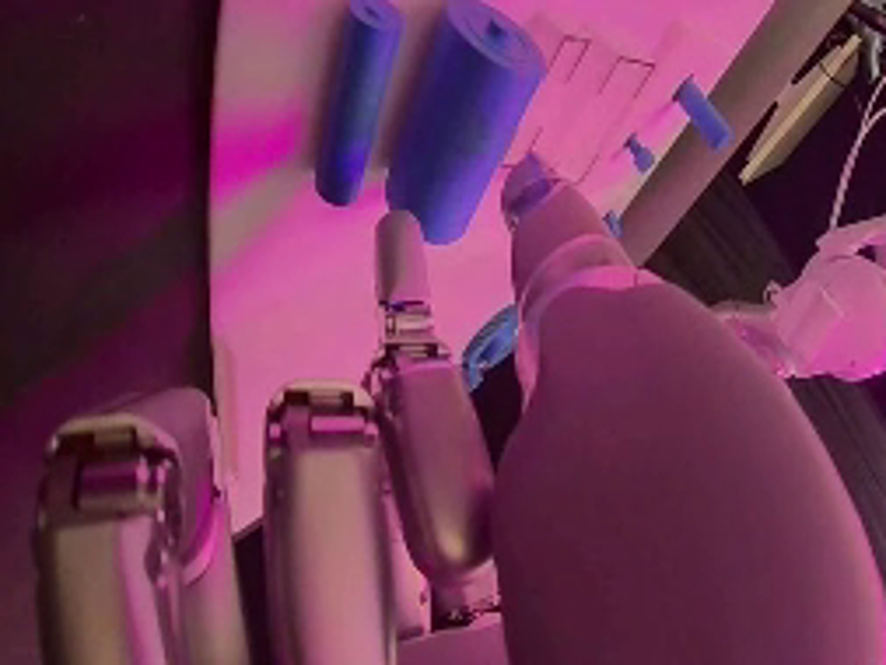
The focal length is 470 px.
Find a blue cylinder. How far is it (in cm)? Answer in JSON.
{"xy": [481, 71], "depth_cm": 11.5}
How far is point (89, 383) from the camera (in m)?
0.117
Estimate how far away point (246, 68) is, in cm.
9.4
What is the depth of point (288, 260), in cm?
15.5
